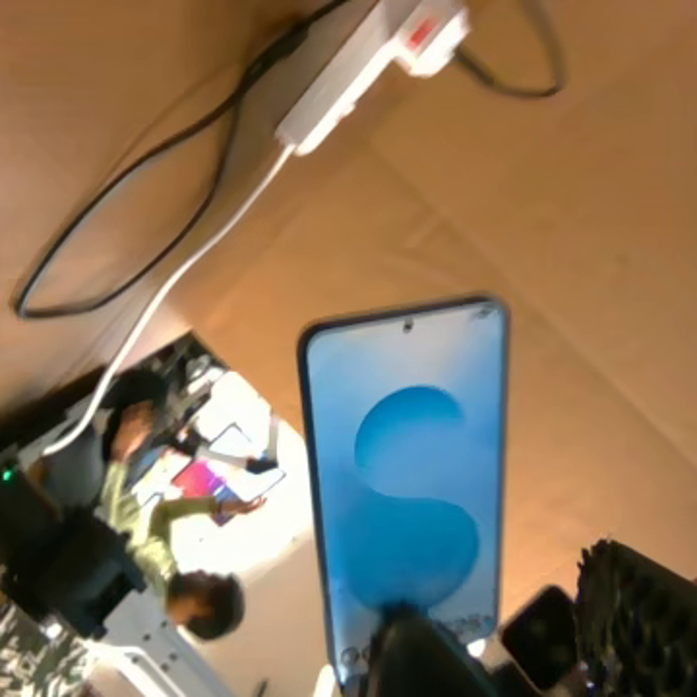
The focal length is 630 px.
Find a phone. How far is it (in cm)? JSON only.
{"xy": [403, 366], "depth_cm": 22.4}
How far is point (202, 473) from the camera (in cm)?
326.9
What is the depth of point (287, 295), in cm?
101.3
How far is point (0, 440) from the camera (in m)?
0.529
